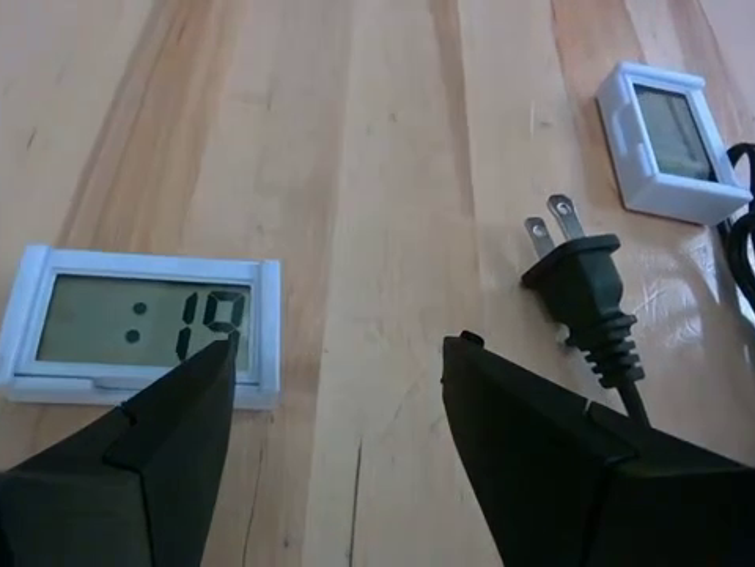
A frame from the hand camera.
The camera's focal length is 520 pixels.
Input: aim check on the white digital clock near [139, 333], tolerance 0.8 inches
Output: No.
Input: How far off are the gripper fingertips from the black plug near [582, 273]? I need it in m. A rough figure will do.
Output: 0.07
